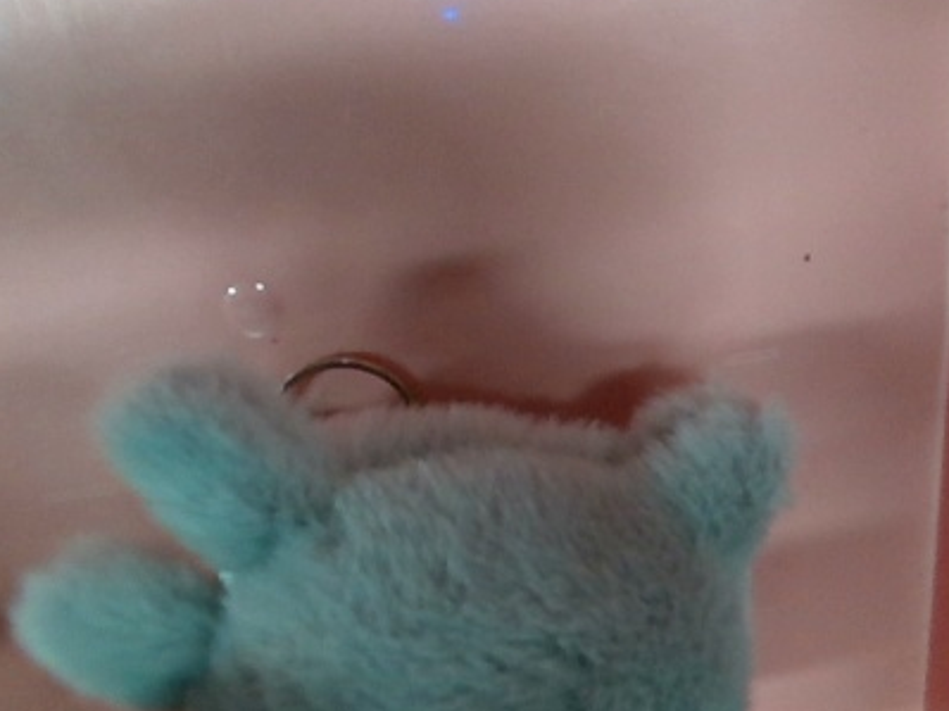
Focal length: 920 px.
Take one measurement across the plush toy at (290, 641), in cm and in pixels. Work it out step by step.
Real size ≈ 9.0 cm
Edge pixels: (14, 628), (751, 664)
Apparent size = √((751 - 14)² + (664 - 628)²) = 738 px
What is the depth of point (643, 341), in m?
0.14
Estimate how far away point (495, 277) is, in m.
0.14
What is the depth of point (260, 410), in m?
0.11
